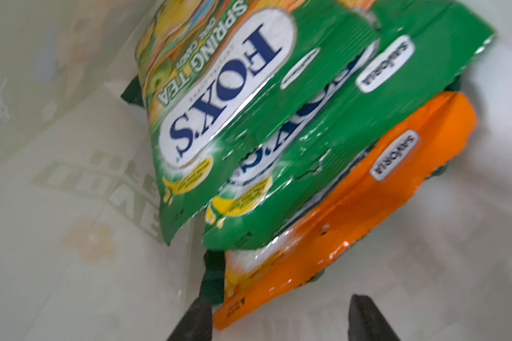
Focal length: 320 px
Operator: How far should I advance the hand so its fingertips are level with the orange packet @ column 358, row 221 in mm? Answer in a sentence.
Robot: The approach depth from the fingertips to the orange packet @ column 358, row 221 is about 49 mm.
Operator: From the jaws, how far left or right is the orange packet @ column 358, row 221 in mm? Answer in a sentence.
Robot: The lateral shift required before the jaws line up with the orange packet @ column 358, row 221 is 37 mm right.
